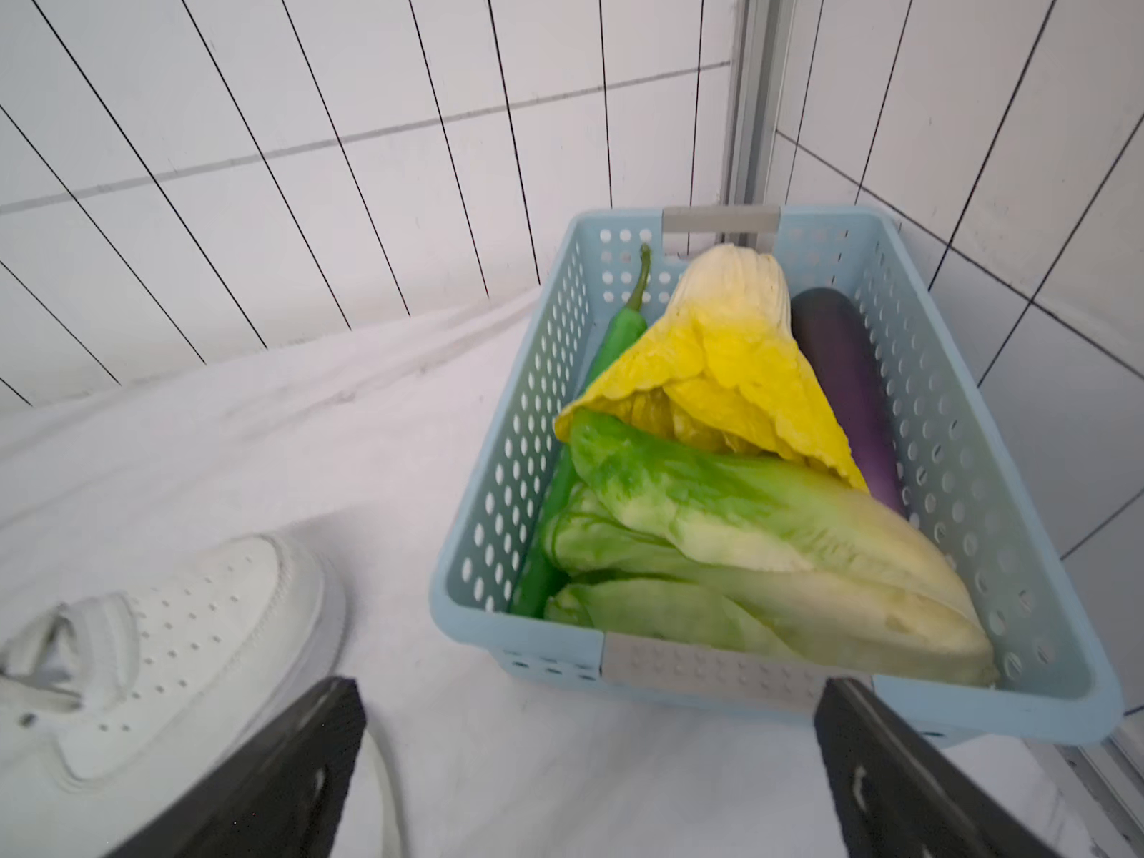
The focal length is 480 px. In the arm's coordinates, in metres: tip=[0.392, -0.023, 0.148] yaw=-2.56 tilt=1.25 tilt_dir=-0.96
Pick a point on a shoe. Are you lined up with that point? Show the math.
Shoe: at (76, 725)
Where the gripper would land if it went straight down: (624, 824)
Error right in the image: about -0.204 m
Error up in the image: about 0.023 m
Image right, in the arm's axes = (cos(yaw), sin(yaw)) = (cos(-2.56), sin(-2.56)) = (-0.836, -0.549)
Image up, in the arm's axes = (-sin(yaw), cos(yaw)) = (0.549, -0.836)
Move = error right * image right + error up * image up = -0.204 * (-0.836, -0.549) + 0.023 * (0.549, -0.836) = (0.183, 0.093) m
Goal = tip + move = (0.392, -0.023) + (0.183, 0.093) = (0.575, 0.070) m
Length of the move = sqrt(0.183^2 + 0.093^2) = 0.205 m
Lined up (within 0.02 m)? 0.205 >= 0.02, so no
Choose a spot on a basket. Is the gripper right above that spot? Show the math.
Basket: at (1058, 695)
Where the gripper would land if it went straight down: (624, 824)
Error right in the image: about 0.134 m
Error up in the image: about 0.017 m
Image right, in the arm's axes = (cos(yaw), sin(yaw)) = (cos(-2.56), sin(-2.56)) = (-0.836, -0.549)
Image up, in the arm's axes = (-sin(yaw), cos(yaw)) = (0.549, -0.836)
Move = error right * image right + error up * image up = 0.134 * (-0.836, -0.549) + 0.017 * (0.549, -0.836) = (-0.103, -0.088) m
Goal = tip + move = (0.392, -0.023) + (-0.103, -0.088) = (0.289, -0.111) m
Length of the move = sqrt((-0.103)^2 + (-0.088)^2) = 0.135 m
Lined up (within 0.02 m)? 0.135 >= 0.02, so no
